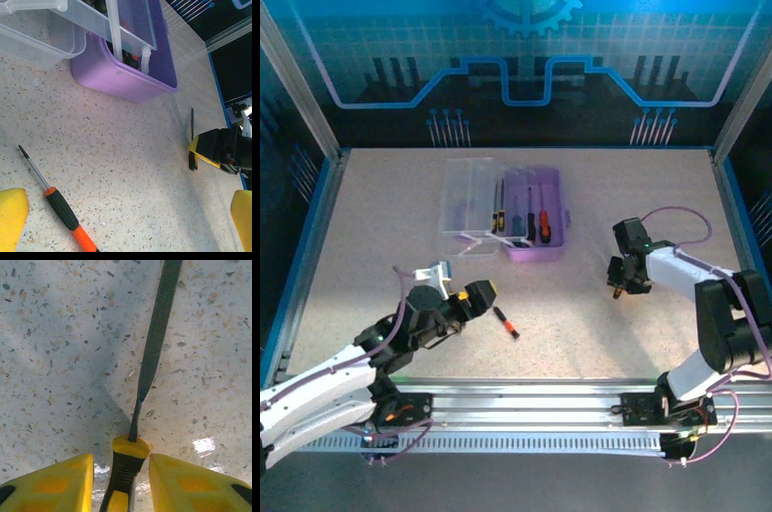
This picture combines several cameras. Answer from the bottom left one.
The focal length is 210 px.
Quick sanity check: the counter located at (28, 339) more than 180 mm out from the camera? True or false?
false

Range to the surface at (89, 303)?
90 mm

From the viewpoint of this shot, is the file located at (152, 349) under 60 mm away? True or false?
false

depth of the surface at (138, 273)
87 mm

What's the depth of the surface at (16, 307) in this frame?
92 mm

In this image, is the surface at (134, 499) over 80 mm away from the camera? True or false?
true

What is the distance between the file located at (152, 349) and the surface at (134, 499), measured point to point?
74 mm

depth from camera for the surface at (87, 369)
94 mm

